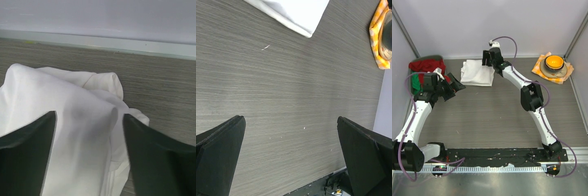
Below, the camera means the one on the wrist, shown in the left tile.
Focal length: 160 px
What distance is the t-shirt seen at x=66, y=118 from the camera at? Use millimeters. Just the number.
188
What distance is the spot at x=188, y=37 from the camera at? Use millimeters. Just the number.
253
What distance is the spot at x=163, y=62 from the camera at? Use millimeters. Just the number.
254
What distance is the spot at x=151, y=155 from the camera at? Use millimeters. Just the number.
80
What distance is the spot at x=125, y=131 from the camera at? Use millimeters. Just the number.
140
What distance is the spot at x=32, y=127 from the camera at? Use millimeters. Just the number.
99
